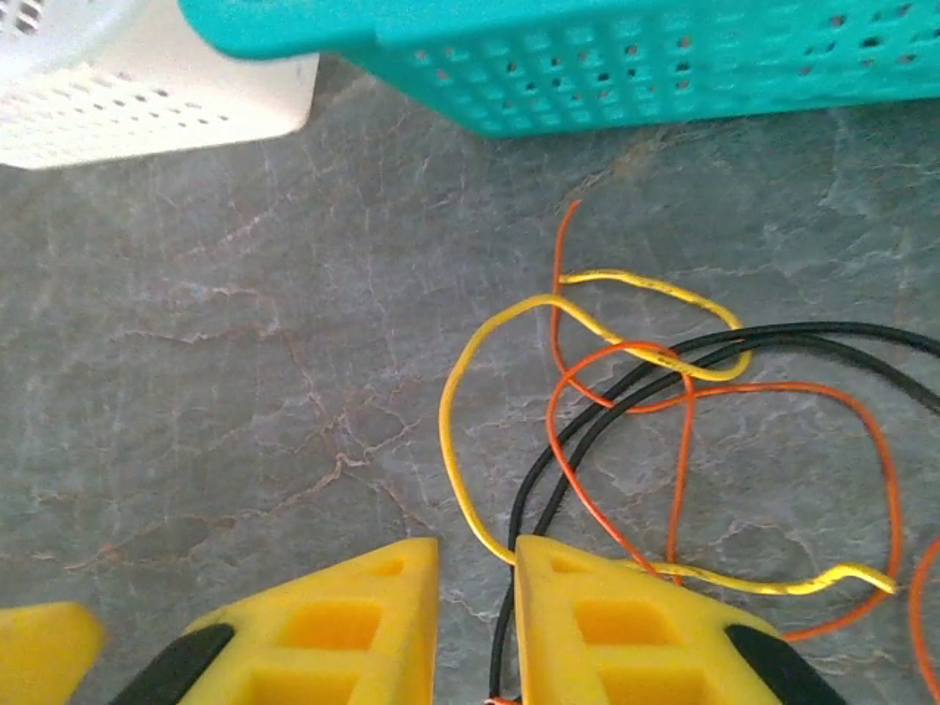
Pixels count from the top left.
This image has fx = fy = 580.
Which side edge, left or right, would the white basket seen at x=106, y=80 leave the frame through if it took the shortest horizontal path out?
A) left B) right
A)
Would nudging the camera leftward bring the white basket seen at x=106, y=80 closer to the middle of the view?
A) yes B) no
A)
